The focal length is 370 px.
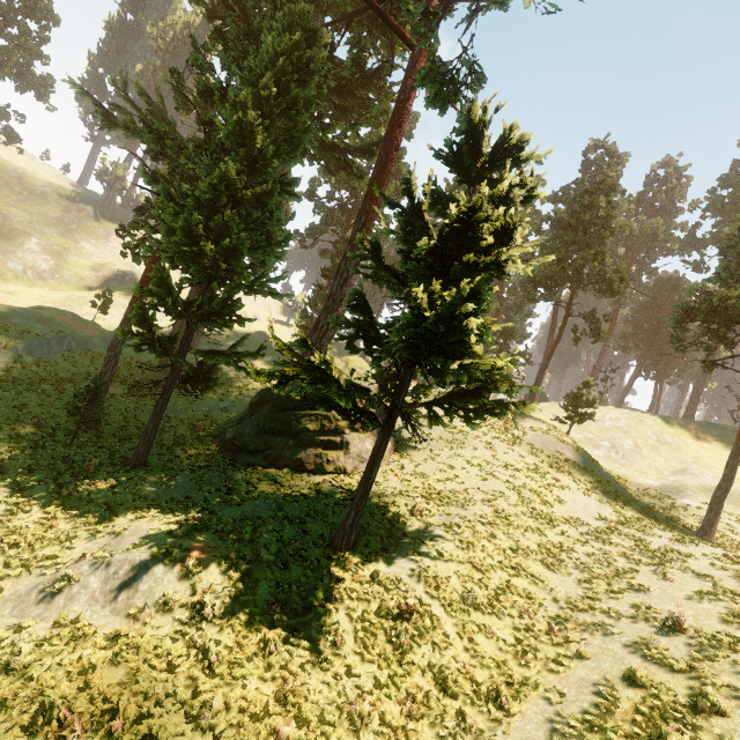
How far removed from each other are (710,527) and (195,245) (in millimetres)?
32379

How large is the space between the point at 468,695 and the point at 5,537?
1565cm

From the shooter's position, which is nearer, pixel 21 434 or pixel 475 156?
pixel 475 156

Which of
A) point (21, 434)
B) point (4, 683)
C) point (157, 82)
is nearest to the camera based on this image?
point (4, 683)

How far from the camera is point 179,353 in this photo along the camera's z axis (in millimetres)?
19125

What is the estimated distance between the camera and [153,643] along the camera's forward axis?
29.2 ft

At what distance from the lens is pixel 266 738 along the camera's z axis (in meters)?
7.23

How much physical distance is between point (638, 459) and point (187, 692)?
39.8 metres

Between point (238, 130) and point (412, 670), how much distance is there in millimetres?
21396

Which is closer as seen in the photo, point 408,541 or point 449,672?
point 449,672

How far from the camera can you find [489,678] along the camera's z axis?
9852 mm

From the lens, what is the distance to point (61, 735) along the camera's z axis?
21.7 ft

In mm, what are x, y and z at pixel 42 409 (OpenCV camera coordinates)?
(-19421, 2363, 21922)

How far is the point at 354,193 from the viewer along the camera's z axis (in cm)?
4494

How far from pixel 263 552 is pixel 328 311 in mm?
14871

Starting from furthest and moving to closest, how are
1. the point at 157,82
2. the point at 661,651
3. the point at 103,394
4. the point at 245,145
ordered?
1. the point at 157,82
2. the point at 103,394
3. the point at 245,145
4. the point at 661,651

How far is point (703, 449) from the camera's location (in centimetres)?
3769

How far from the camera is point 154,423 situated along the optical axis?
62.6ft

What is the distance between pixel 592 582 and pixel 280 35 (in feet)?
91.1

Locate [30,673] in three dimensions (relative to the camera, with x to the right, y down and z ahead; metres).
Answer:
(-7.19, 6.43, 7.84)

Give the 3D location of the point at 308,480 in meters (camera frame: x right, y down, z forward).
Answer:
(-3.23, 5.76, 19.31)

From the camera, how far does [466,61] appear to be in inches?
811
